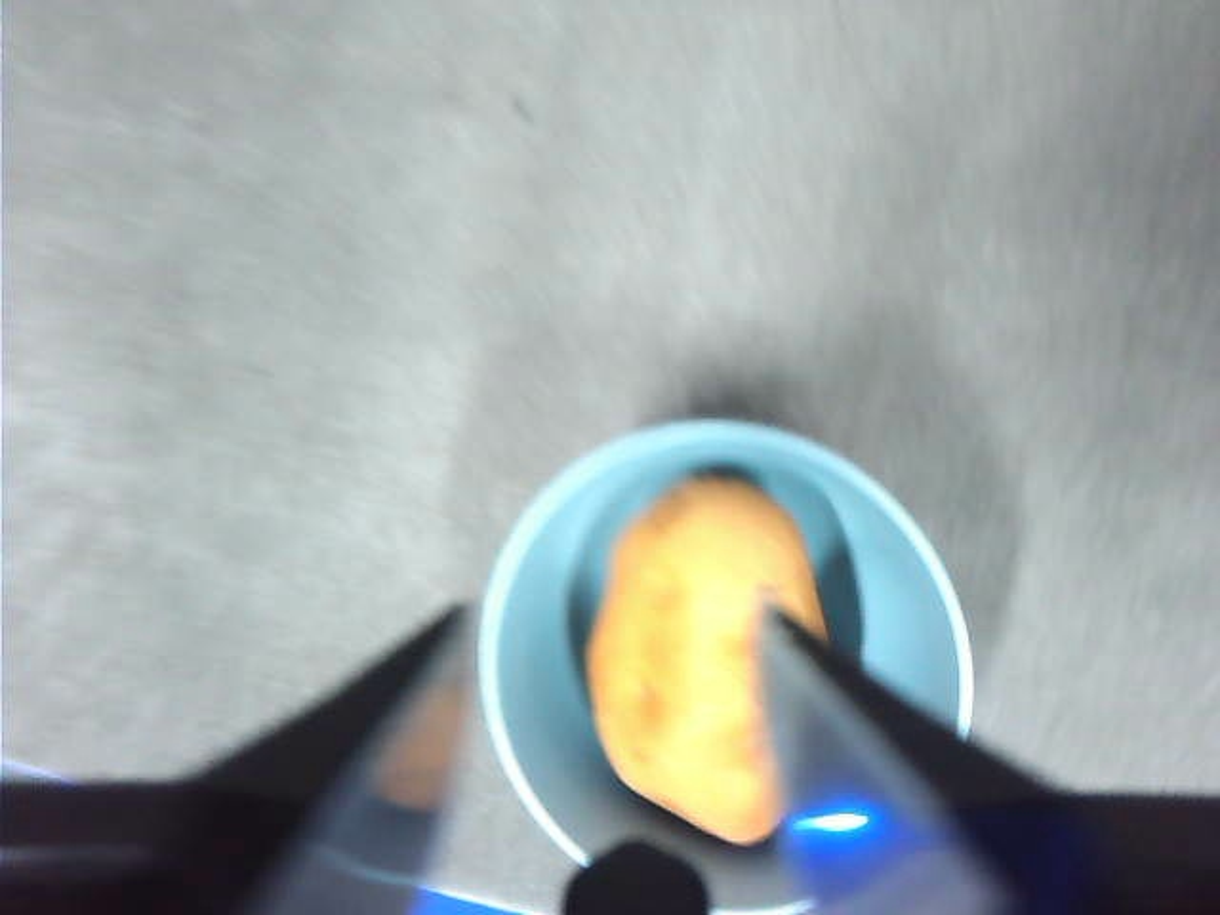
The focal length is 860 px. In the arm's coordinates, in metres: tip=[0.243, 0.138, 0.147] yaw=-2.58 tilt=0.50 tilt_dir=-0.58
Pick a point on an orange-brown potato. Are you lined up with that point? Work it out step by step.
Orange-brown potato: at (713, 553)
Where the gripper would land: (692, 586)
Offset right in the picture ≈ 0.005 m
Offset up in the picture ≈ 0.008 m
Picture right, in the arm's axes = (cos(yaw), sin(yaw)) = (cos(-2.58), sin(-2.58)) = (-0.846, -0.533)
Picture up, in the arm's axes = (-sin(yaw), cos(yaw)) = (0.533, -0.846)
Move = offset right * picture right + offset up * picture up = 0.005 * (-0.846, -0.533) + 0.008 * (0.533, -0.846) = (0.000, -0.009) m
New position = tip + move = (0.243, 0.138) + (0.000, -0.009) = (0.243, 0.129) m
Length of the move = sqrt(0.000^2 + (-0.009)^2) = 0.009 m
Lined up (within 0.02 m)? 0.009 < 0.02, so yes
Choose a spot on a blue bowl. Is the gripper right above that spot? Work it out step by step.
Blue bowl: at (891, 609)
Where the gripper would land: (692, 586)
Offset right in the picture ≈ 0.048 m
Offset up in the picture ≈ -0.007 m
Picture right, in the arm's axes = (cos(yaw), sin(yaw)) = (cos(-2.58), sin(-2.58)) = (-0.846, -0.533)
Picture up, in the arm's axes = (-sin(yaw), cos(yaw)) = (0.533, -0.846)
Move = offset right * picture right + offset up * picture up = 0.048 * (-0.846, -0.533) + (-0.007) * (0.533, -0.846) = (-0.044, -0.020) m
New position = tip + move = (0.243, 0.138) + (-0.044, -0.020) = (0.199, 0.118) m
Length of the move = sqrt((-0.044)^2 + (-0.020)^2) = 0.048 m
Lined up (within 0.02 m)? 0.048 >= 0.02, so no
